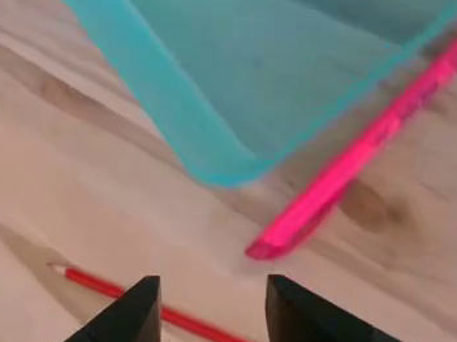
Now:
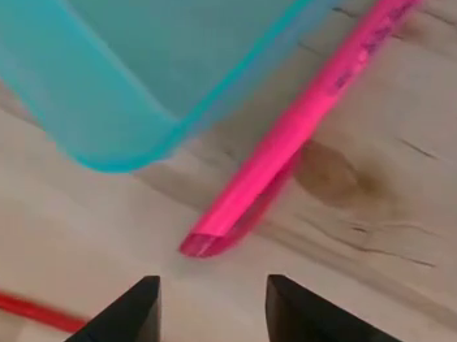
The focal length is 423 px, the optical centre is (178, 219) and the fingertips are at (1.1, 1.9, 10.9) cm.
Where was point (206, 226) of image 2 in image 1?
[267, 237]
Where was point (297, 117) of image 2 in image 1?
[347, 160]
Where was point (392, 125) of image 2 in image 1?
[417, 172]
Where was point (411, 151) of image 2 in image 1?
[430, 193]
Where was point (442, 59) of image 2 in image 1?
out of view
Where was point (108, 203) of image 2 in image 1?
[192, 214]
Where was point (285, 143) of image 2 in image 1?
[337, 178]
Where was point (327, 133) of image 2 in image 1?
[367, 175]
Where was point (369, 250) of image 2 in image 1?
[393, 267]
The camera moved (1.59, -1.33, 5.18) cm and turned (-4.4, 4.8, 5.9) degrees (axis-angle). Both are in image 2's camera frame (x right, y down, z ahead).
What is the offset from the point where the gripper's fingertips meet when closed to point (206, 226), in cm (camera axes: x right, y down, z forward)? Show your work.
In image 1: (267, 237)
Lens distortion: small
Without the rotation = (267, 237) rotated by (4.4, -4.8, -5.9) degrees = (230, 197)
Shift in y = 197 - 226 = -29 px
Pixels from centre = 197 - 219 = -22 px
Depth = (focal length * move down - pixels from centre * move ahead) / shift = (423 * (-1.33) - (-22) * 5.18) / (-29) = (-562.59 - (-113.96)) / (-29) = -448.63 / (-29) = 15.5 cm
Right of the camera = (x - centre x) * depth / focal length = (206 - 178) * 15.5 / 423 = 1.0 cm
Down from the camera = (y - centre y) * depth / focal length = (226 - 219) * 15.5 / 423 = 0.3 cm
From the fingertips = (right, down, depth) - fingertips = (1.0, 0.3, 15.5) - (1.1, 1.9, 10.9) = (-0.1, -1.6, 4.6) cm
Is that point where the fingertips would close? no
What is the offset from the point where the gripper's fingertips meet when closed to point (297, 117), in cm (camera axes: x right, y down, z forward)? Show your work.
In image 1: (347, 160)
Lens distortion: small
Without the rotation = (347, 160) rotated by (4.4, -4.8, -5.9) degrees = (301, 114)
Shift in x = 301 - 297 = 4 px, too small to triangulate
Depth: about 13.9 cm
Right of the camera = (x - centre x) * depth / focal length = (297 - 178) * 13.9 / 423 = 3.9 cm
Down from the camera = (y - centre y) * depth / focal length = (117 - 219) * 13.9 / 423 = -3.4 cm
From the fingertips = (right, down, depth) - fingertips = (3.9, -3.4, 13.9) - (1.1, 1.9, 10.9) = (2.8, -5.3, 3.0) cm
Is that point where the fingertips would close? no
